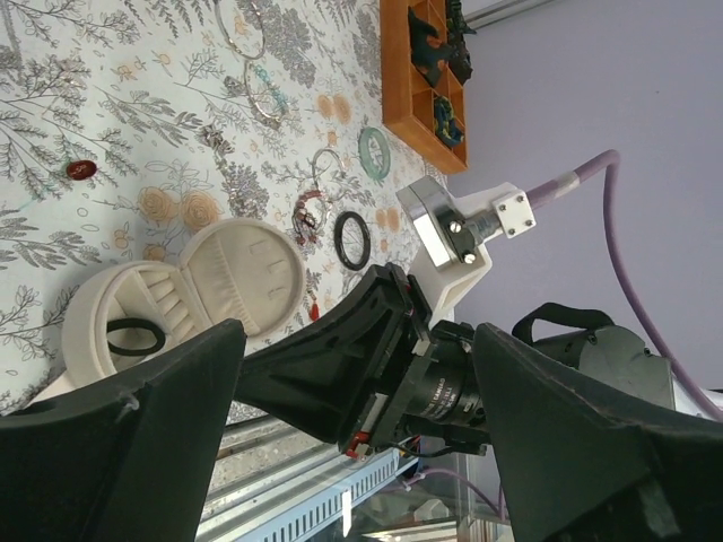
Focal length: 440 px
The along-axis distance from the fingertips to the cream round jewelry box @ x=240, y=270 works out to 146 millimeters.
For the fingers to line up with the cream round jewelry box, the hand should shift 94 millimeters to the left.
